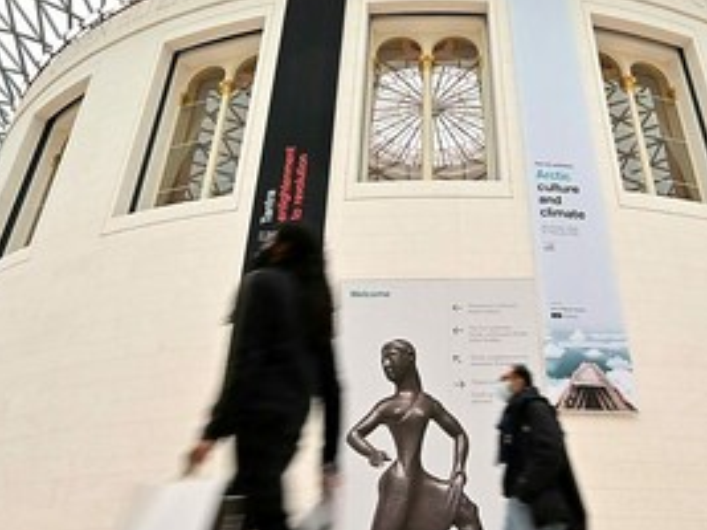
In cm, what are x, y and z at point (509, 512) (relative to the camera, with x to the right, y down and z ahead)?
(99, 154, 409)

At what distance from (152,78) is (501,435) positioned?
13289 mm

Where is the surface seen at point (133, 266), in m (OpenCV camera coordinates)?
(-3.68, 0.03, 12.03)

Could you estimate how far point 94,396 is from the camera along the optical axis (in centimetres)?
1069

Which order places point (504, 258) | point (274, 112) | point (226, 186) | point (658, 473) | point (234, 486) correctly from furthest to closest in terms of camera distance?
point (226, 186) > point (274, 112) > point (504, 258) > point (658, 473) > point (234, 486)

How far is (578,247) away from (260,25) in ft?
29.5

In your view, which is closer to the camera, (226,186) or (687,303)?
(687,303)

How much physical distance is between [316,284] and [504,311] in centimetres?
753

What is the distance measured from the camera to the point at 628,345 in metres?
9.73

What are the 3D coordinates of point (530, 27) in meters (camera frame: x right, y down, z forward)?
(3.62, -4.74, 13.37)

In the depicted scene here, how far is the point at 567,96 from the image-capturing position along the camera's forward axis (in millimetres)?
12252

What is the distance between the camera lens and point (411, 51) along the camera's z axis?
51.0 feet

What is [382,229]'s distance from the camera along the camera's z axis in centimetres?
1112

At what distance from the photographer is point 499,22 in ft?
45.6

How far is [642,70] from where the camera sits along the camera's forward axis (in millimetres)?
15502

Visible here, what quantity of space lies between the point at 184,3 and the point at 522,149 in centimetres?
924

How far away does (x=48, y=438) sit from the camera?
1054 cm

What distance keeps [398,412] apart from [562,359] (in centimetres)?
270

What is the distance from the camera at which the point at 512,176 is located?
11.6 metres

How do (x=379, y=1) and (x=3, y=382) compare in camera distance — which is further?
(x=379, y=1)

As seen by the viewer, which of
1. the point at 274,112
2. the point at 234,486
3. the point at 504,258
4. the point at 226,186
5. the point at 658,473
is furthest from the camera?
the point at 226,186

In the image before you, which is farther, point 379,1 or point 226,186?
point 226,186

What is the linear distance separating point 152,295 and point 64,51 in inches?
408
